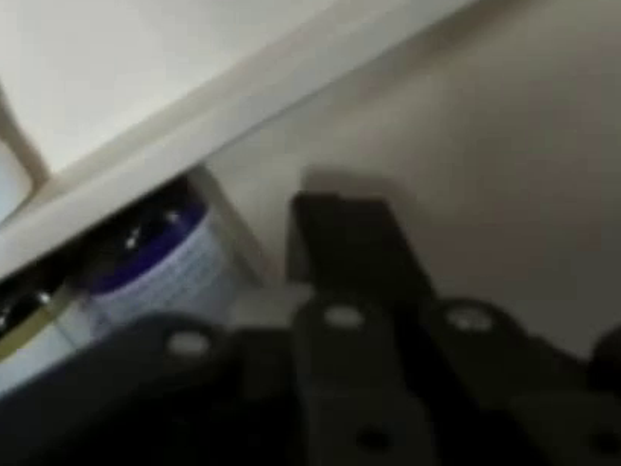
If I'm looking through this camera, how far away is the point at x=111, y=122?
18.3 cm
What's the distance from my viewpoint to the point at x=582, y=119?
19.3 cm
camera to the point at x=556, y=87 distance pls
19.1 cm
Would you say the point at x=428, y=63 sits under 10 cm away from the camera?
no
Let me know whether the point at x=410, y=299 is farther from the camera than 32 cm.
no
